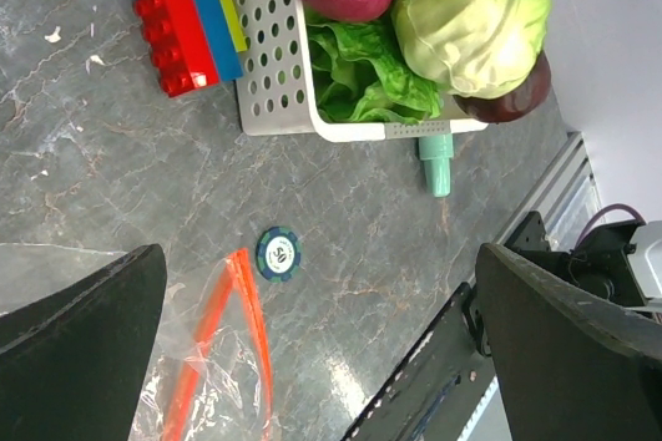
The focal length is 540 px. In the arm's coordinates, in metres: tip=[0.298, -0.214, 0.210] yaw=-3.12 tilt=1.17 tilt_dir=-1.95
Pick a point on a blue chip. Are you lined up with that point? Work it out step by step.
Blue chip: at (279, 254)
Spot straight below the gripper: (77, 255)
Error right in the picture ~ 0.141 m
Error up in the picture ~ 0.000 m
Picture right, in the arm's axes = (cos(yaw), sin(yaw)) = (cos(-3.12), sin(-3.12)) = (-1.000, -0.022)
Picture up, in the arm's axes = (-sin(yaw), cos(yaw)) = (0.022, -1.000)
Move = error right * picture right + error up * picture up = 0.141 * (-1.000, -0.022) + 0.000 * (0.022, -1.000) = (-0.141, -0.003) m
New position = tip + move = (0.298, -0.214) + (-0.141, -0.003) = (0.157, -0.217) m
Distance to move = sqrt((-0.141)**2 + (-0.003)**2) = 0.141 m
Lined up (within 0.02 m)? 0.141 >= 0.02, so no
